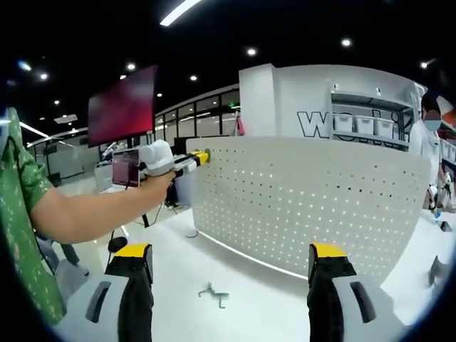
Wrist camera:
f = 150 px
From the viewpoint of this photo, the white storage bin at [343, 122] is 1.49 metres away.
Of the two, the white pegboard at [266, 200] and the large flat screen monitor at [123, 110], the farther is the large flat screen monitor.
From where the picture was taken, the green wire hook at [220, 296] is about 0.29 metres away.
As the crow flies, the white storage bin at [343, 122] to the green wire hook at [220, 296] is 2.19 metres.
